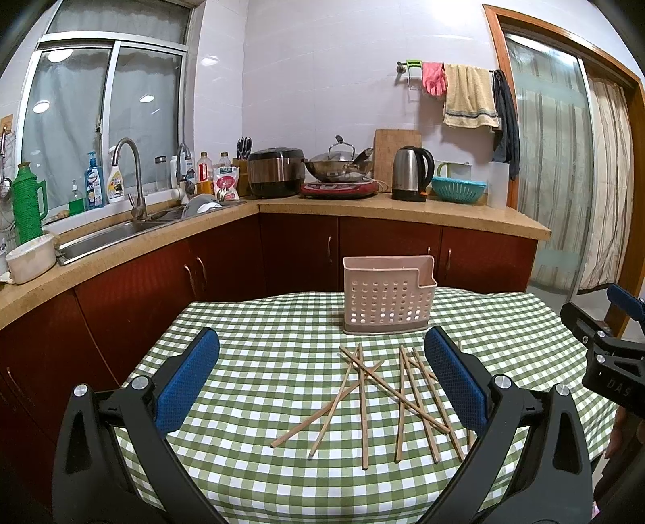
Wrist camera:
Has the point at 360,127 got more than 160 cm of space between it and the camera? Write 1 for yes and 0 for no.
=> 0
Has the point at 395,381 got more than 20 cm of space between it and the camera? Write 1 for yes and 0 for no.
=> 1
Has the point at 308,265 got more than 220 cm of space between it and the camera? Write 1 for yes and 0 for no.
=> 0
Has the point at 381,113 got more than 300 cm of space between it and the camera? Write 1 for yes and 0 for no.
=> 0
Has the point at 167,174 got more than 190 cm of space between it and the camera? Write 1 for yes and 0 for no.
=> 0
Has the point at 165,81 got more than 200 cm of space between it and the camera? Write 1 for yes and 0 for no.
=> 0
